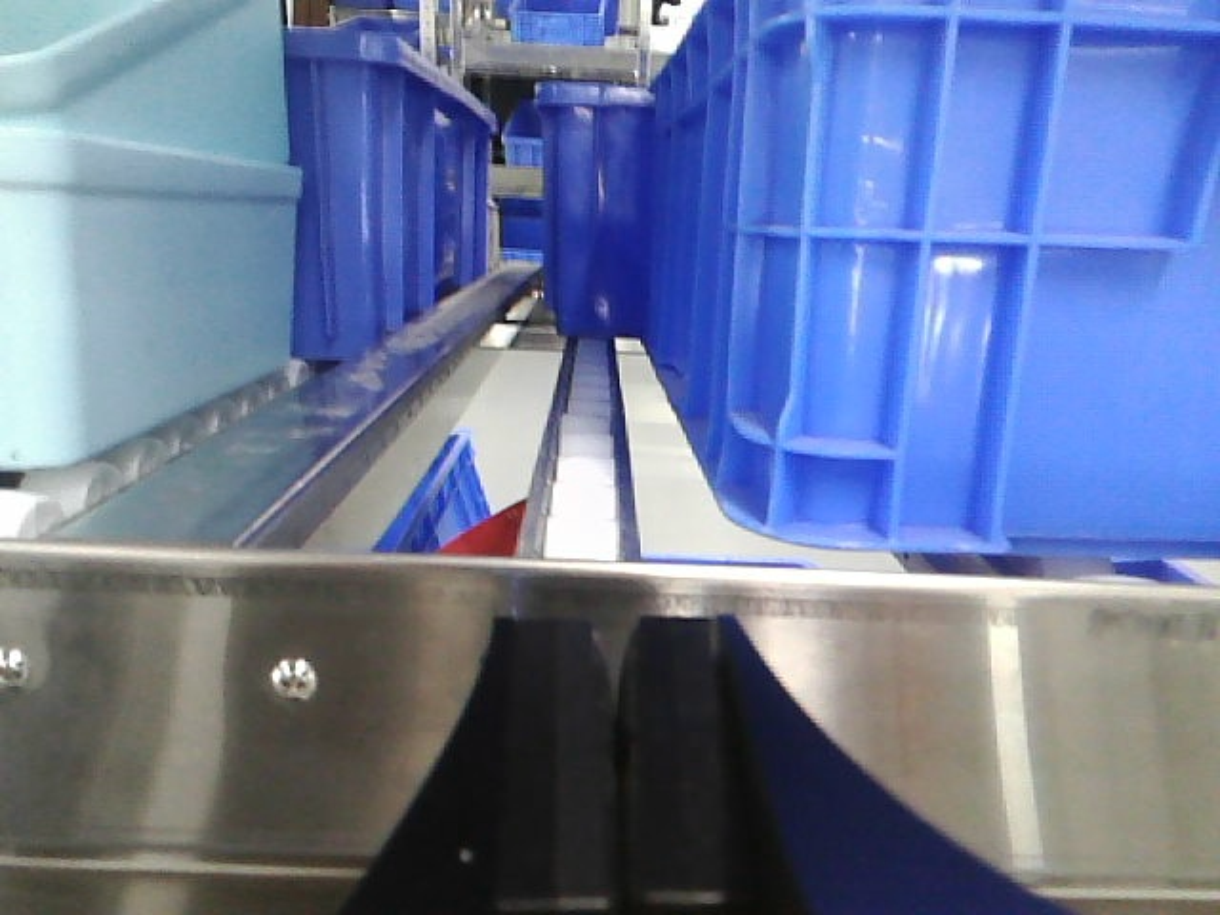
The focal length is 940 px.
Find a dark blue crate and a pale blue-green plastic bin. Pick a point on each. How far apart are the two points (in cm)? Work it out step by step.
Dark blue crate: pixel (935, 334), depth ≈ 25.0 cm
Pale blue-green plastic bin: pixel (145, 262), depth ≈ 33.8 cm
Difference across the image ≈ 25.3 cm
Depth difference = 33.8 - 25.0 = 8.8 cm
Straight-line distance = √(difference across the image² + depth difference²) = √(25.3² + 8.8²) = 26.8 cm
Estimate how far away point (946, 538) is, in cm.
26.3
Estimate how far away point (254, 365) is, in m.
0.451
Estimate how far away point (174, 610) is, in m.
0.197
